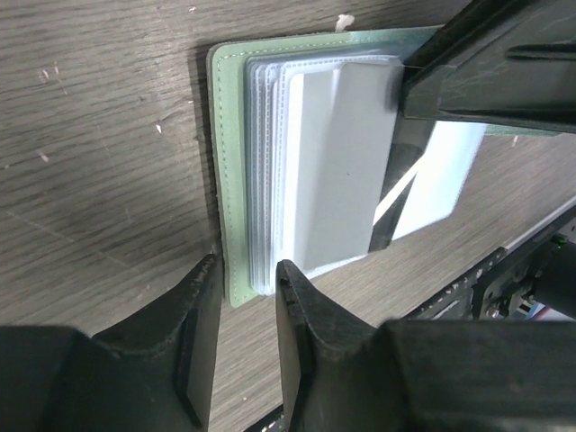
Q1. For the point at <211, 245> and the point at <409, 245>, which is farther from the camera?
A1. point at <409, 245>

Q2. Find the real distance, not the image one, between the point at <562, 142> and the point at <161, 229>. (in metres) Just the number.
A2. 0.336

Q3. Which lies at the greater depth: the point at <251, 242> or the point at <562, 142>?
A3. point at <562, 142>

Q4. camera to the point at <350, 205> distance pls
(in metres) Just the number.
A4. 0.167

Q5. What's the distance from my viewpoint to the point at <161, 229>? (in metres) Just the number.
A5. 0.134

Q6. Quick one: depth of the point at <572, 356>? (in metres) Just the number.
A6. 0.034

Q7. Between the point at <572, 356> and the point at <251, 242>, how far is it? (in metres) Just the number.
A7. 0.125

